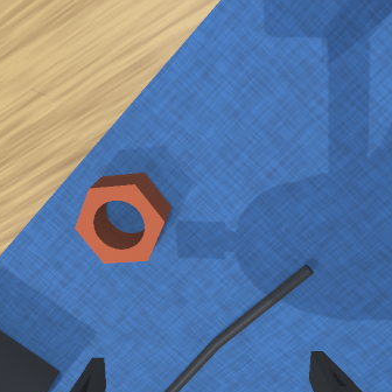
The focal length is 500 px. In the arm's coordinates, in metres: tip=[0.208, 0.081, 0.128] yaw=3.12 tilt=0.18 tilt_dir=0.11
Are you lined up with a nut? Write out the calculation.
Nut: pixel (108, 233)
Spot straight below the gripper: (229, 229)
Error right in the image ≈ -0.059 m
Error up in the image ≈ -0.001 m
Image right, in the arm's axes = (cos(yaw), sin(yaw)) = (cos(3.12), sin(3.12)) = (-1.000, 0.022)
Image up, in the arm's axes = (-sin(yaw), cos(yaw)) = (-0.022, -1.000)
Move = error right × image right + error up × image up = -0.059 × (-1.000, 0.022) + (-0.001) × (-0.022, -1.000) = (0.059, 0.000) m
Target = tip + move = (0.208, 0.081) + (0.059, 0.000) = (0.267, 0.081) m
Length of the move = √(0.059² + 0.000²) = 0.059 m
Lined up (within 0.02 m)? 0.059 ≥ 0.02, so no
